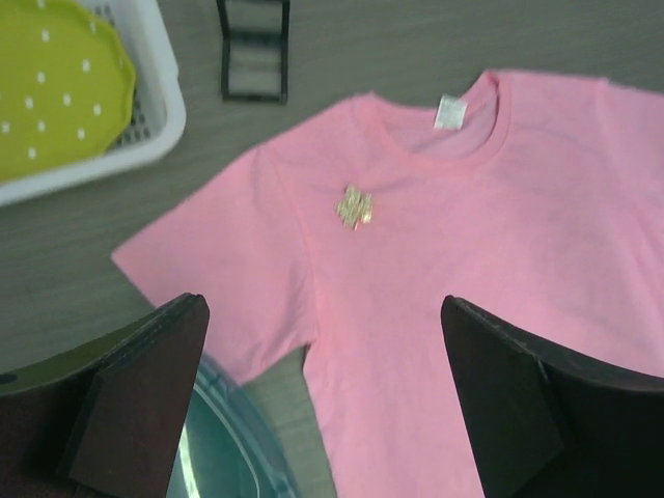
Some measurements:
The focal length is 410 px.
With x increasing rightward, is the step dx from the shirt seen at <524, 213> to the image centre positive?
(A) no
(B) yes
(A)
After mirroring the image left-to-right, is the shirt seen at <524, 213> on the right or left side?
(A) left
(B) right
(A)
